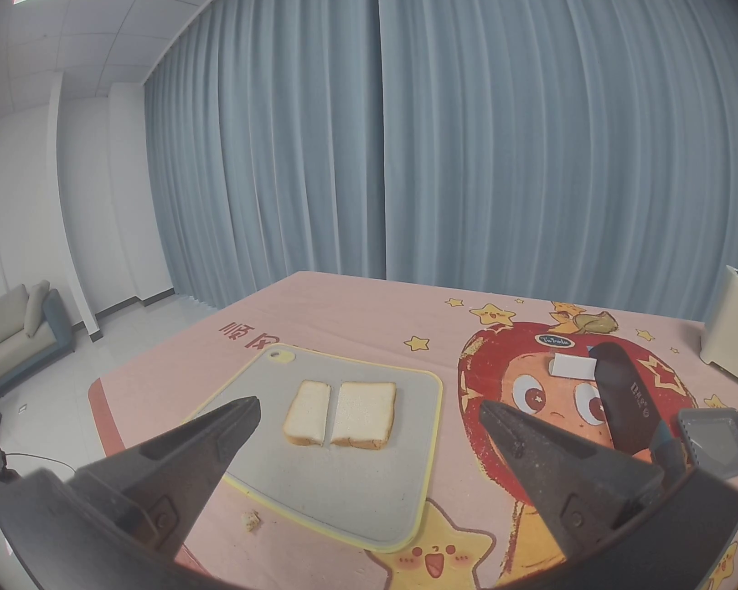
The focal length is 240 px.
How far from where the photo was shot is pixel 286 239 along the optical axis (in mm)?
1303

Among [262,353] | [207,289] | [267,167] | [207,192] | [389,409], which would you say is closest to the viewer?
[389,409]

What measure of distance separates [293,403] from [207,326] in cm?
29.5

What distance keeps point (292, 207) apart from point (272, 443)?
1.249 metres

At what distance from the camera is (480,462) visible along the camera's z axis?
0.170m

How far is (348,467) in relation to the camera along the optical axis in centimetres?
17.4

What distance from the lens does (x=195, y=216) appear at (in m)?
1.658

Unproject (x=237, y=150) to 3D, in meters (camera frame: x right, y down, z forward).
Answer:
(-0.823, -0.890, 1.209)

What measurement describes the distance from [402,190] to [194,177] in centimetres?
169.3

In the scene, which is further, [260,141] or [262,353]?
[260,141]

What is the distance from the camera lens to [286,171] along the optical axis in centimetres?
114.3

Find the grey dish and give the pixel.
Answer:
(718, 442)

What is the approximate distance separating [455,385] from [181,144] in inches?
95.91

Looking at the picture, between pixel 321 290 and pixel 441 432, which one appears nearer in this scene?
pixel 441 432

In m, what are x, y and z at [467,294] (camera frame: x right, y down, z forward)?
(0.207, -0.001, 0.481)

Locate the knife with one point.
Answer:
(631, 401)

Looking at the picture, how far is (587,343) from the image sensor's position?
284mm

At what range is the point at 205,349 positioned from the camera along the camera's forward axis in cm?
33.4

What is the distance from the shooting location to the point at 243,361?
0.307 m
